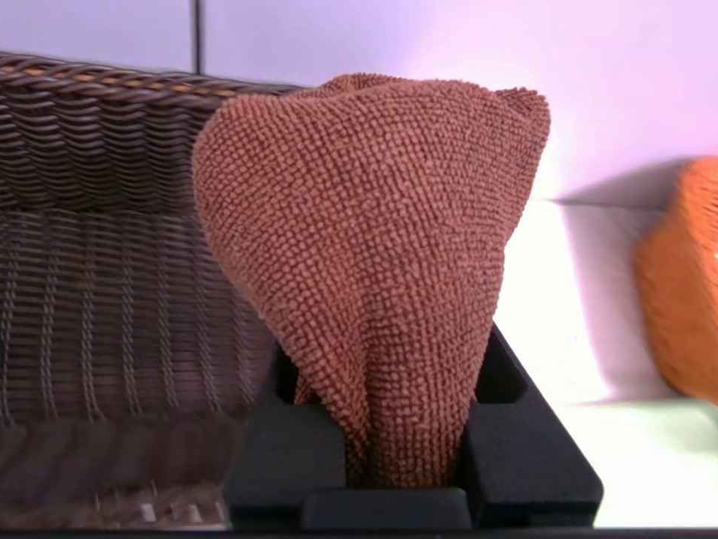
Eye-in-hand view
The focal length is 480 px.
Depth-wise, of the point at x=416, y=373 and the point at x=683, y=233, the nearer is the point at x=416, y=373.
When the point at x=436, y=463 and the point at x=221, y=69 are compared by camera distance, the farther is the point at x=221, y=69.
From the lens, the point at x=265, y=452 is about 72 millimetres away.
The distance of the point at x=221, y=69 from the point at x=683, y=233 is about 329 millimetres.
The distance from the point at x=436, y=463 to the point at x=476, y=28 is 216 millimetres.
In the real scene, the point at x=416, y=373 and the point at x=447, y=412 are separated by 8 millimetres, point to point.
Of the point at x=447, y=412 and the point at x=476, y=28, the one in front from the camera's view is the point at x=447, y=412.
